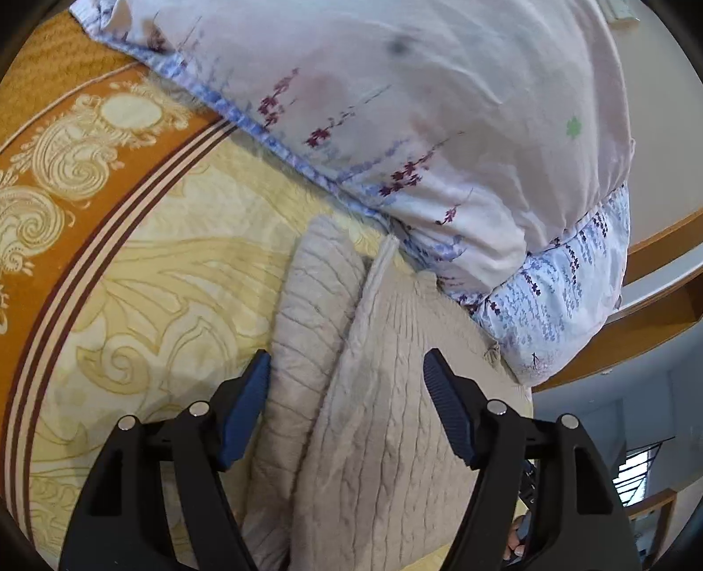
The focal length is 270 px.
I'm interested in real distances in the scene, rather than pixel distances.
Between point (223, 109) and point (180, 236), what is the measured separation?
106 millimetres

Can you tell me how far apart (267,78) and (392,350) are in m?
0.184

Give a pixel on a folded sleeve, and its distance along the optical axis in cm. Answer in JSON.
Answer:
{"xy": [312, 308], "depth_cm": 12.7}

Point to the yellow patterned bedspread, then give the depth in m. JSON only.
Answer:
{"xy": [174, 286], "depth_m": 0.098}

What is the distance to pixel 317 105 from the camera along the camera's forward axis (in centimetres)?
13.3

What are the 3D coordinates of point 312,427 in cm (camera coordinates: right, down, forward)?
(-1.7, 6.0, 10.3)

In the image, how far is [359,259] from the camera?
0.513 ft

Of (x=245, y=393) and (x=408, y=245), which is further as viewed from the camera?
(x=408, y=245)

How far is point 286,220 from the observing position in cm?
16.3

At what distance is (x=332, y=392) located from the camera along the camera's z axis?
4.44 inches

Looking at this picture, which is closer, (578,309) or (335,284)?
(335,284)

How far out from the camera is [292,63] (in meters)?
0.109

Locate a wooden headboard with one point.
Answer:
(661, 308)

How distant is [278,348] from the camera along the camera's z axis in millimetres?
115

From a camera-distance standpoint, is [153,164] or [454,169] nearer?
[153,164]

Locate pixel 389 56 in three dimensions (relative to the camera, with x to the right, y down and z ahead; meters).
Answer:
(0.020, -0.121, 0.105)

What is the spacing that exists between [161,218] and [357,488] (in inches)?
6.32

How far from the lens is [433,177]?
182 mm

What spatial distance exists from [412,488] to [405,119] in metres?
0.226

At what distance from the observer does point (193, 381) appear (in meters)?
0.090
